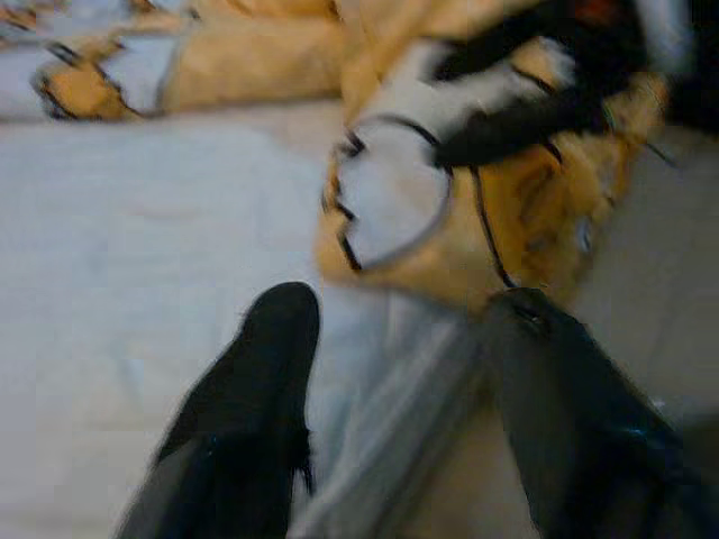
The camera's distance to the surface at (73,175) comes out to 15.4 inches.
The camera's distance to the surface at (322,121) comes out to 16.0 inches.
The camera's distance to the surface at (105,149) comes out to 16.1 inches.
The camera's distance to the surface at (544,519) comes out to 2.8 inches.
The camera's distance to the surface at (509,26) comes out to 9.5 inches.
